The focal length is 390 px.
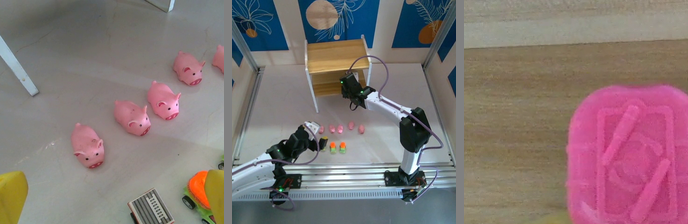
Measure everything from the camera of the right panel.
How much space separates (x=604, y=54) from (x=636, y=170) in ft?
0.19

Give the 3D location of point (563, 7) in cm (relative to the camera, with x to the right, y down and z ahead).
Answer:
(-0.4, -3.4, 12.7)

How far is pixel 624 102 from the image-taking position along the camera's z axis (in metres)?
0.07

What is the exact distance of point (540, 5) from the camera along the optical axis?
0.13m

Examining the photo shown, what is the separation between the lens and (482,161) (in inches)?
4.52

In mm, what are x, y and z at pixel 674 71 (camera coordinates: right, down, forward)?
(29, -12, 111)

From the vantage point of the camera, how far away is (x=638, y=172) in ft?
0.22

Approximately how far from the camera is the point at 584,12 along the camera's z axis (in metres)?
0.12

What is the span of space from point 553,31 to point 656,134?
6.8 centimetres

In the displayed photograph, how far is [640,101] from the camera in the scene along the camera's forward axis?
0.229ft

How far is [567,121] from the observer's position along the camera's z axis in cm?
11.3

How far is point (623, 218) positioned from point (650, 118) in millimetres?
18

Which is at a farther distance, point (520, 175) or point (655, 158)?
point (520, 175)

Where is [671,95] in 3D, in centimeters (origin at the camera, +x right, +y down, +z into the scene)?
(1.7, -0.3, 6.9)

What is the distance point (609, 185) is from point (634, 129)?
0.01 meters

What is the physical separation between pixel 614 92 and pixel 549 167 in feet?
0.15

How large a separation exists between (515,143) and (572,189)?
0.157 feet

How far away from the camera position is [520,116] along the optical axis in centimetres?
11.7

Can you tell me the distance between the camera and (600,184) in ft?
0.22

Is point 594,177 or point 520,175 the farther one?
point 520,175

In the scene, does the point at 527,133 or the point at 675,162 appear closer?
the point at 675,162
